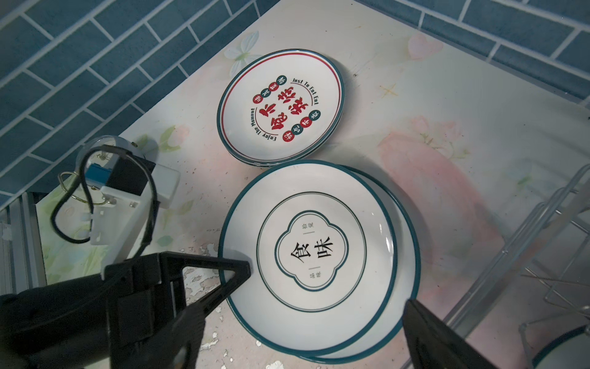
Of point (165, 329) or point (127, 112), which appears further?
point (127, 112)

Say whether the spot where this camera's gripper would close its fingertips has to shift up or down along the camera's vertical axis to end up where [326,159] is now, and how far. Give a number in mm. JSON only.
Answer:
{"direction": "up", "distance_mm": 96}

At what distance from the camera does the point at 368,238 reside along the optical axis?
221 millimetres

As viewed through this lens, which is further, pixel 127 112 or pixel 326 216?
pixel 127 112

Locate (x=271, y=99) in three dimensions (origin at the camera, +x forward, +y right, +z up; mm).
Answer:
(345, -48, 146)

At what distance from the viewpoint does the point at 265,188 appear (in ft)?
0.810

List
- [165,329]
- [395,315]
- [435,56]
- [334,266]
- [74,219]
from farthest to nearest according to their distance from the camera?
[74,219]
[435,56]
[334,266]
[395,315]
[165,329]

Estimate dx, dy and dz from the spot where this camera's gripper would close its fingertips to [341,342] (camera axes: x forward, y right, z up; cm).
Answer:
(10.1, 4.0, -8.1)

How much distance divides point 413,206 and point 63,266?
542mm

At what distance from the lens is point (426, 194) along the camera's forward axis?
25.5 centimetres

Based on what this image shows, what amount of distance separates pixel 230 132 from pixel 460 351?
33.7 centimetres

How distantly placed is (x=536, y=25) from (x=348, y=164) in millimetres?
279

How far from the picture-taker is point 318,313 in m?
0.212

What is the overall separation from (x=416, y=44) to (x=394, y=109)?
4.94 inches

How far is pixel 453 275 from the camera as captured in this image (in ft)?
0.727

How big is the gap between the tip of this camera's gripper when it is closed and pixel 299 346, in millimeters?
134

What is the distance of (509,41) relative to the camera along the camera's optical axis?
290mm

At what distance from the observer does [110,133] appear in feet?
1.480

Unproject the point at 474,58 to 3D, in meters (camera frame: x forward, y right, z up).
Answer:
(0.303, 0.255, 0.185)

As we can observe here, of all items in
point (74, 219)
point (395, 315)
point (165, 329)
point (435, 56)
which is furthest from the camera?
point (74, 219)

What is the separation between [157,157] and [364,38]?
0.418 m

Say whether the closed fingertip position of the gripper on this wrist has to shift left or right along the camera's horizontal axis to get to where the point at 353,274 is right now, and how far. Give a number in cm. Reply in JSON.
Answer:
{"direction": "right", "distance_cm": 5.7}

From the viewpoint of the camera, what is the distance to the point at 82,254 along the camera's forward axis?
33.8cm

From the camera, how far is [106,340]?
0.131m

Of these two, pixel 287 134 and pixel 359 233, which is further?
pixel 287 134

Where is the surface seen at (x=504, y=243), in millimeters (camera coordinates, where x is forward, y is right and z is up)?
(222, 219, -50)

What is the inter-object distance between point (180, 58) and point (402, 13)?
0.451 m
